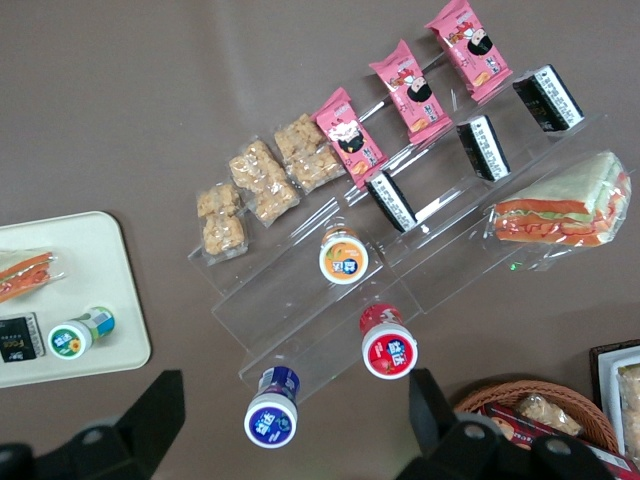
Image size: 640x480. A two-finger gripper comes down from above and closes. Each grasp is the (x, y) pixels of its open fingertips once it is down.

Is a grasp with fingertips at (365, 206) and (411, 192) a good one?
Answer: Yes

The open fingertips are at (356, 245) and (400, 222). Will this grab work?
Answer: No

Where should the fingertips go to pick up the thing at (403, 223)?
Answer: [[372, 212], [406, 188]]

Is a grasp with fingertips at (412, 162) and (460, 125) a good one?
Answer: No

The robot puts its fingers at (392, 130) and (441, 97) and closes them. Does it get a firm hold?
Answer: Yes

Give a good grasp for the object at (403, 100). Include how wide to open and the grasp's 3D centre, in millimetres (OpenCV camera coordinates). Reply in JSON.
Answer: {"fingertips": [[380, 116], [434, 81]], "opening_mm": 85, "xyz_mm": [114, -194, 525]}

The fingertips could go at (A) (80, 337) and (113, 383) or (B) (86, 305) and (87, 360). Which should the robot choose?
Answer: B

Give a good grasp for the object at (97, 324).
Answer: [[65, 313], [95, 352]]

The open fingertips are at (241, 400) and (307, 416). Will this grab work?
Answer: Yes

